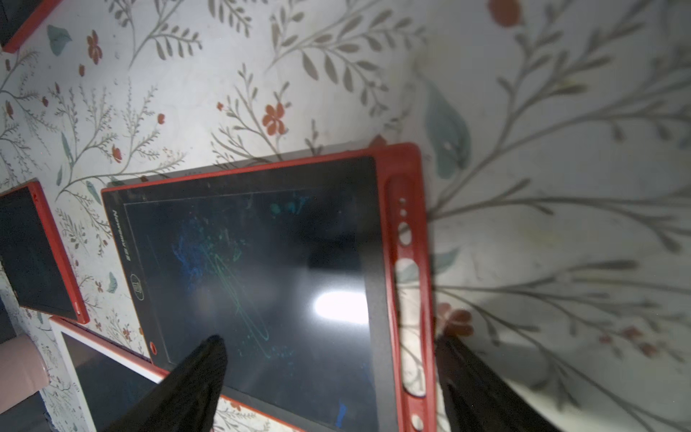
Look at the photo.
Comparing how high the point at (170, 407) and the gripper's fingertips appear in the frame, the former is lower.
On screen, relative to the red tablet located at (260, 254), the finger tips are lower.
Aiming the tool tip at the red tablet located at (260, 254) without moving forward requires 3.9 cm left and 1.4 cm up.
